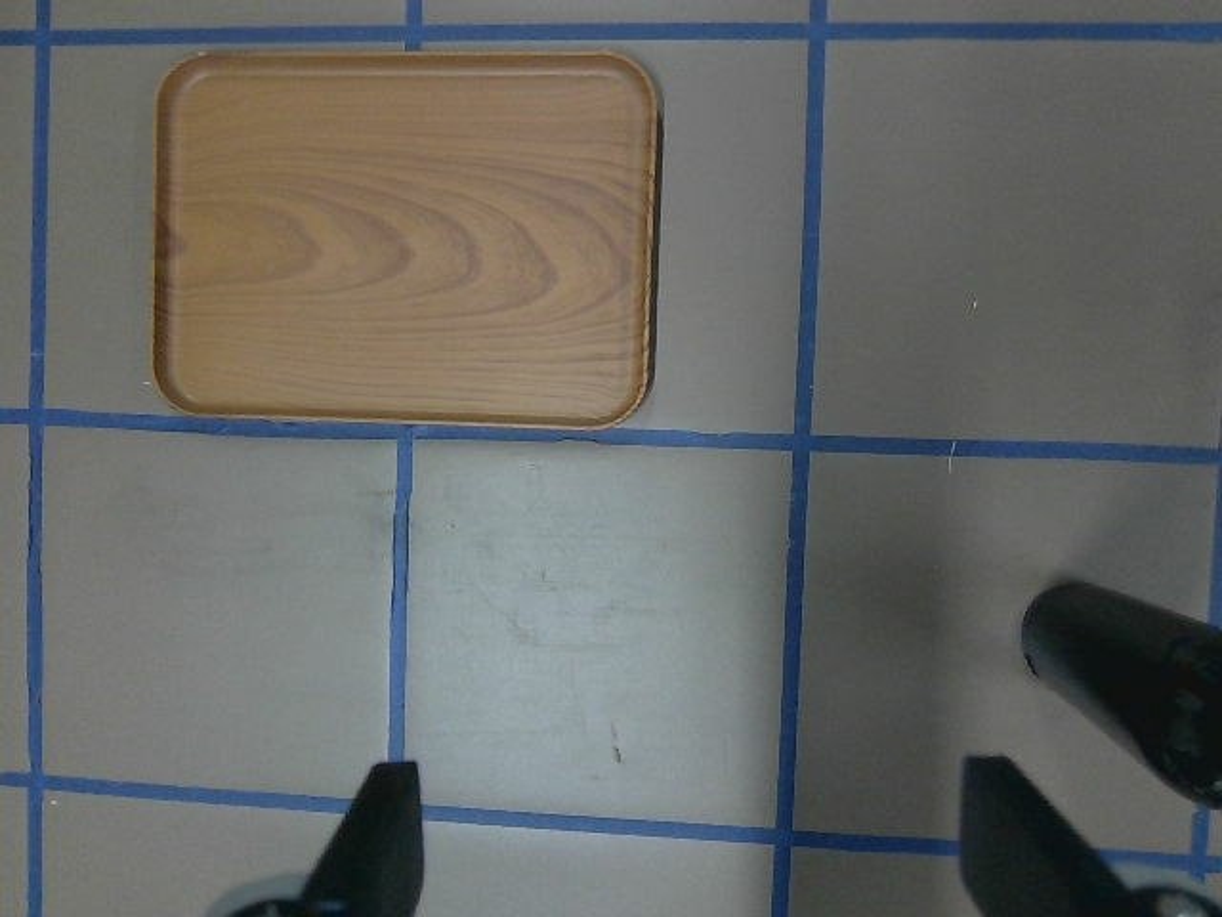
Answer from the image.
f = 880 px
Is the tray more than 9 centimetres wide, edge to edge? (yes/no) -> yes
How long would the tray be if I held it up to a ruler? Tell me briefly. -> The object referred to as the tray is roughly 31.1 centimetres long.
